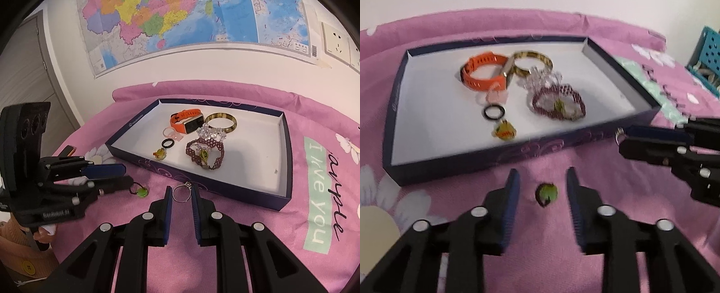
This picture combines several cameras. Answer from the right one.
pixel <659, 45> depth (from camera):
19 inches.
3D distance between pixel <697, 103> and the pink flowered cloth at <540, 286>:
16 inches.
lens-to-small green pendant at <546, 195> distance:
6 inches.
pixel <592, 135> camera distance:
7 inches.
